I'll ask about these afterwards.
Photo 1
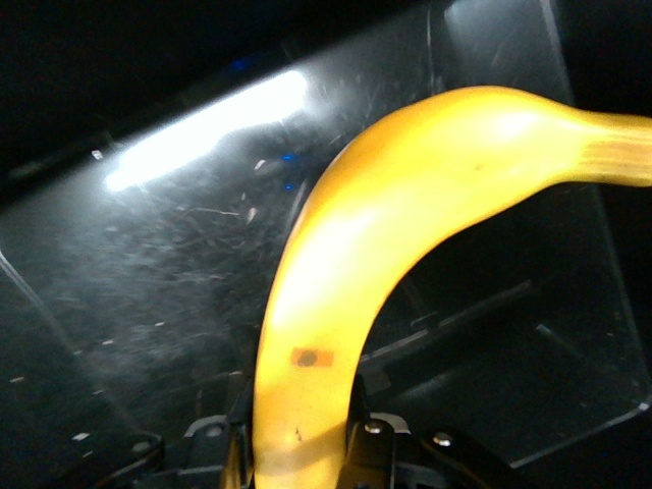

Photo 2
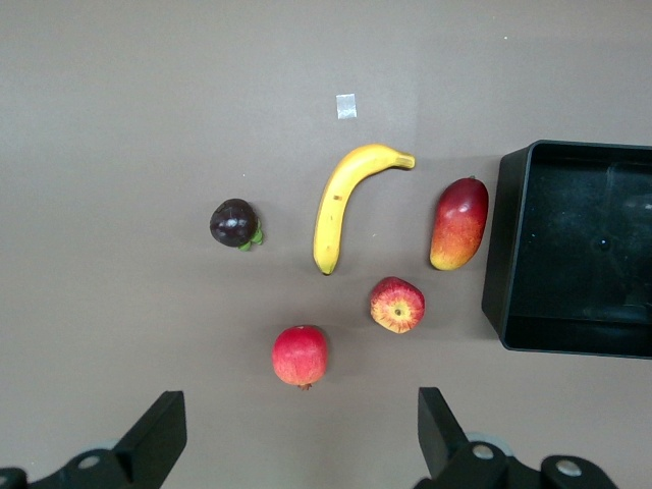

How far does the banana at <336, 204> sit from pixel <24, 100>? 44.1 cm.
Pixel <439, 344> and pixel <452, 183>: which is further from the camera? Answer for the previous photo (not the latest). Pixel <439, 344>.
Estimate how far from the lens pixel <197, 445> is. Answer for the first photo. 11.0 cm.
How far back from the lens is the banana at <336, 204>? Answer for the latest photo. 49.9 cm.
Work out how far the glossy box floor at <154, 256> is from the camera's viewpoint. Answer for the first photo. 15.8 cm.
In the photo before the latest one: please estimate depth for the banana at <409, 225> 11.0 cm.
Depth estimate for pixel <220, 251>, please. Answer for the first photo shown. 16.0 cm.
